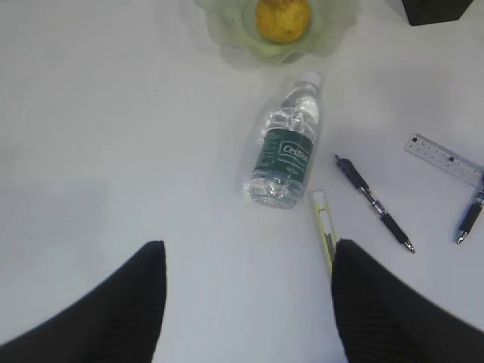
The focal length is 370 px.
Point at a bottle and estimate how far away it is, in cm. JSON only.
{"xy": [281, 170], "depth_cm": 42.0}
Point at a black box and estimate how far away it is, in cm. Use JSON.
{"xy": [422, 11], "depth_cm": 51.3}
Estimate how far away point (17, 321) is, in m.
0.433
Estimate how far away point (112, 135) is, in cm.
50.0
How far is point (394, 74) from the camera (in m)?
0.519
